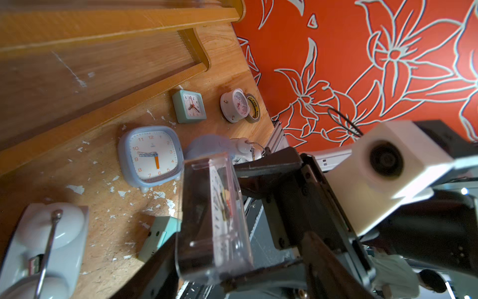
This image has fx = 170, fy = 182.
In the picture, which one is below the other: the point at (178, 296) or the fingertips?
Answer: The point at (178, 296)
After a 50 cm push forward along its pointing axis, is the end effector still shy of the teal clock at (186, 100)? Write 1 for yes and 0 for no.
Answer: 0
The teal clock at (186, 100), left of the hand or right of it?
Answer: Left
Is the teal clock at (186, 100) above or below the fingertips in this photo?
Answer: Above
